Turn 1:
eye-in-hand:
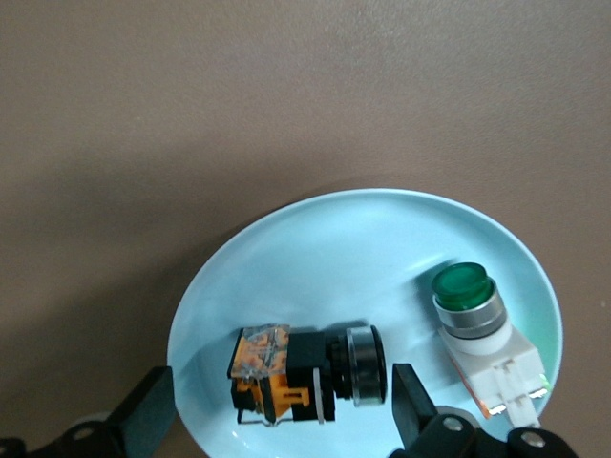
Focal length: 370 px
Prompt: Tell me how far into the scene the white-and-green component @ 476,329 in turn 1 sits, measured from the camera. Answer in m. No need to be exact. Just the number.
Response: 0.15

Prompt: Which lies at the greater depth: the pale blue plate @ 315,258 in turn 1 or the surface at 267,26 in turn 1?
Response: pale blue plate @ 315,258 in turn 1

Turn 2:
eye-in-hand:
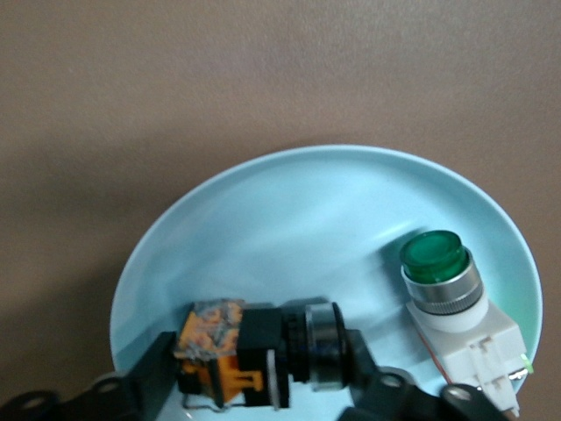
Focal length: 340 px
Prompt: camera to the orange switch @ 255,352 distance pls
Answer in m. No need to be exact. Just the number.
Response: 0.12

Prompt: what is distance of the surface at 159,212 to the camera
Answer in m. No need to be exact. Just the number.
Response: 0.14

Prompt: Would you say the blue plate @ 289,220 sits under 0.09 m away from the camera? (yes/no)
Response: no

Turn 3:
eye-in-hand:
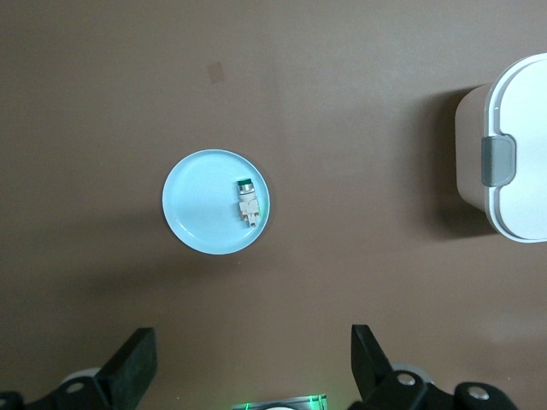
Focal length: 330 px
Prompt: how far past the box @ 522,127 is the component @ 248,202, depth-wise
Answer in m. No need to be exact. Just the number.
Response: 0.14

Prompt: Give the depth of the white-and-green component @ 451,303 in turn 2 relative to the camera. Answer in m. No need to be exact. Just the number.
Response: 0.12

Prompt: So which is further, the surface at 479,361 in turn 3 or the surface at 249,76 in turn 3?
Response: surface at 479,361 in turn 3

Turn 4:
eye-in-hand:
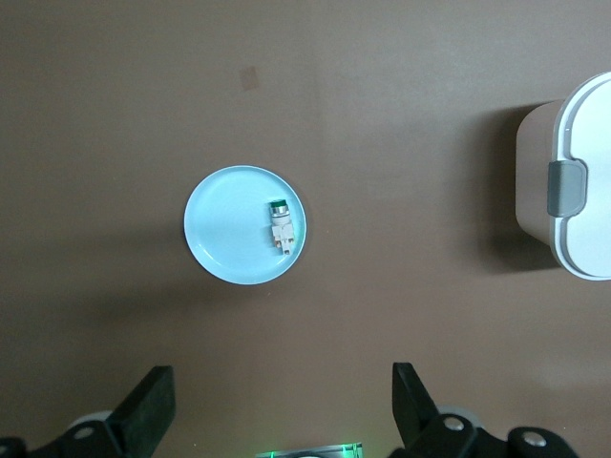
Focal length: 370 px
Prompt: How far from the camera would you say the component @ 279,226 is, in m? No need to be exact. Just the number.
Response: 0.54

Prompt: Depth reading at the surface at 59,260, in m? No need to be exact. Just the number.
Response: 0.59

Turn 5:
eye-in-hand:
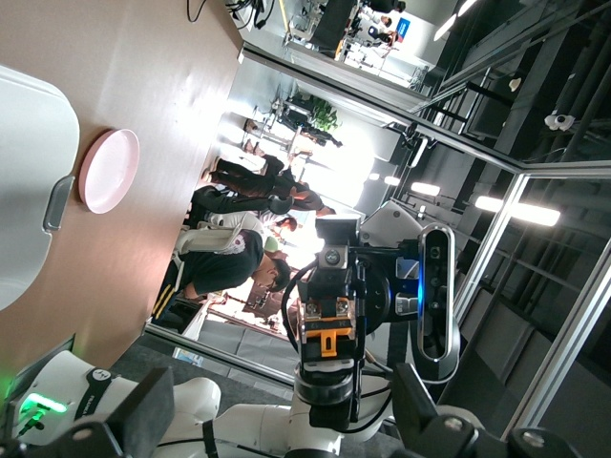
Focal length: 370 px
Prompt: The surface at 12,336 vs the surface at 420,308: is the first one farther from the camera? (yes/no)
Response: yes

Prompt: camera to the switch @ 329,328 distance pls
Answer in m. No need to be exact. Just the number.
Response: 0.32

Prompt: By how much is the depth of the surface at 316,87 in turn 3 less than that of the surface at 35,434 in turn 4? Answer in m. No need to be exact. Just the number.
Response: 0.12

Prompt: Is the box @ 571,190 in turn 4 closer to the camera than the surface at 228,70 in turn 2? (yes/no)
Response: no

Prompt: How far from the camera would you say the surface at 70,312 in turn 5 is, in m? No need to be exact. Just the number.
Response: 0.86

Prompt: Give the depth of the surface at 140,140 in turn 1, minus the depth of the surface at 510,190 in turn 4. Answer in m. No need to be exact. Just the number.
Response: -0.41

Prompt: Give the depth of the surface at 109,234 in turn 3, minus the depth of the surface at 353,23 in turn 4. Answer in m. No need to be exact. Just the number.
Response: 0.09

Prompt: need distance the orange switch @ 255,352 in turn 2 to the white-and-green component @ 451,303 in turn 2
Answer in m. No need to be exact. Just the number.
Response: 0.07

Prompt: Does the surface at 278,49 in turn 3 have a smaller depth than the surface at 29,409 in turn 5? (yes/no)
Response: yes

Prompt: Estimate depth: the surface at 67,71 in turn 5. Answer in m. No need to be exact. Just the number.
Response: 0.56

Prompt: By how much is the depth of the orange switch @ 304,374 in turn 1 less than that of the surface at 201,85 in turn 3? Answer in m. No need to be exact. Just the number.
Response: 0.39

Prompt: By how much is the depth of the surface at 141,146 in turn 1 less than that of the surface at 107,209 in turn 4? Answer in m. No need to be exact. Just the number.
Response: 0.42

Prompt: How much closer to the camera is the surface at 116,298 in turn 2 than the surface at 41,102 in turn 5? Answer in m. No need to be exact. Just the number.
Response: 0.19

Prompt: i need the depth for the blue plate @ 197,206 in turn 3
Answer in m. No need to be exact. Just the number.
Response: 0.58

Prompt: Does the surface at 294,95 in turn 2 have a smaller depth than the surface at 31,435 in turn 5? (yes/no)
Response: yes

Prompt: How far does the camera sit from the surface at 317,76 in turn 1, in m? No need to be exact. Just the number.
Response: 0.14

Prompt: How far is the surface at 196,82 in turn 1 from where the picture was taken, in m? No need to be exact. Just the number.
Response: 0.14

